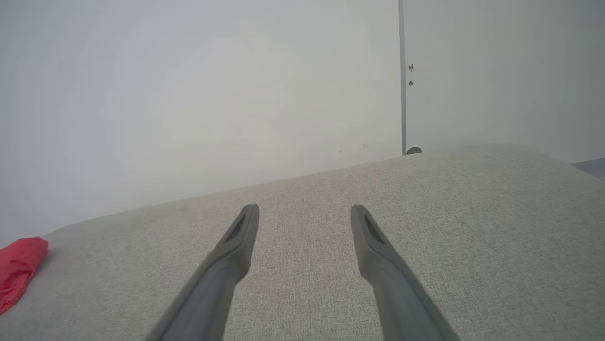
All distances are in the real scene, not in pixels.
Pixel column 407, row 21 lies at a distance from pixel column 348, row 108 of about 22.0 cm.
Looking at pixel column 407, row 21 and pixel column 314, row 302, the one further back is pixel column 407, row 21.
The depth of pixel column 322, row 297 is 21.3 cm.
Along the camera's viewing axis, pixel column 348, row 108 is 57.0 cm out.
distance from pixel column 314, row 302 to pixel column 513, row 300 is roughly 16.0 cm
